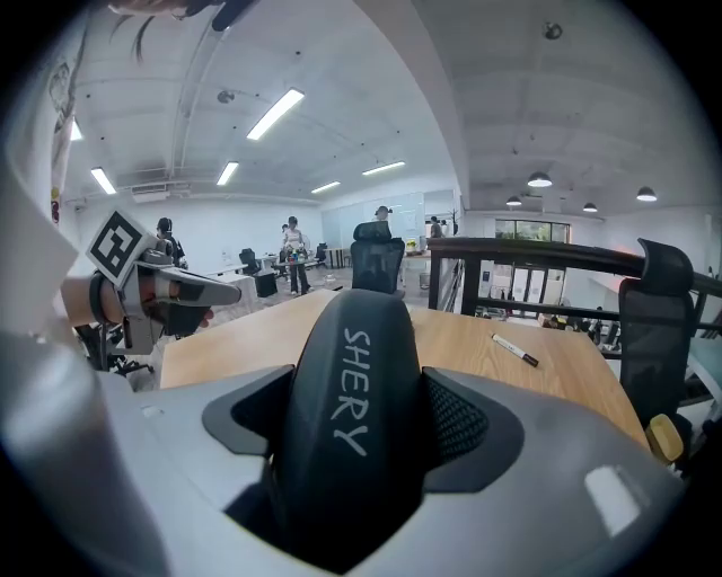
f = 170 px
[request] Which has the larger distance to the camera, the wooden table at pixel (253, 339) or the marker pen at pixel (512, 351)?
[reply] The wooden table.
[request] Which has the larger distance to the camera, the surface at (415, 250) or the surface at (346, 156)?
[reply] The surface at (346, 156).
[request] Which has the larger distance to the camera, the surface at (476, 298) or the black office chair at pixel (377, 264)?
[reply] The black office chair at pixel (377, 264).
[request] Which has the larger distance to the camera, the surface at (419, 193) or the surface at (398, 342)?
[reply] The surface at (419, 193).
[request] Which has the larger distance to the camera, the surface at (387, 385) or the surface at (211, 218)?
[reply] The surface at (211, 218).
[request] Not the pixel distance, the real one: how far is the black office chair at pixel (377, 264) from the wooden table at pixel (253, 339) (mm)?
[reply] 1161 mm.
